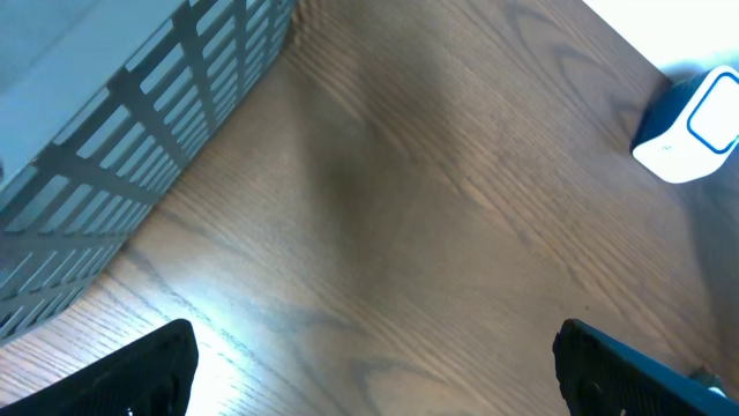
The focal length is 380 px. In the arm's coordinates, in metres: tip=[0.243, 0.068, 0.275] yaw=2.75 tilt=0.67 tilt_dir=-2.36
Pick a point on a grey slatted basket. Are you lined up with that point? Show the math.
Grey slatted basket: at (83, 194)
Where the gripper would land if lowered vertically: (285, 285)
Error right in the picture ~ -0.113 m
Error up in the picture ~ 0.053 m
Picture right, in the arm's axes = (cos(yaw), sin(yaw)) = (cos(2.75), sin(2.75)) = (-0.924, 0.382)
Picture up, in the arm's axes = (-sin(yaw), cos(yaw)) = (-0.382, -0.924)
Move = error right * picture right + error up * picture up = -0.113 * (-0.924, 0.382) + 0.053 * (-0.382, -0.924) = (0.084, -0.092) m
Goal = tip + move = (0.243, 0.068) + (0.084, -0.092) = (0.327, -0.024) m
Distance to move = sqrt(0.084**2 + (-0.092)**2) = 0.125 m
Lined up (within 0.02 m)? 0.125 >= 0.02, so no
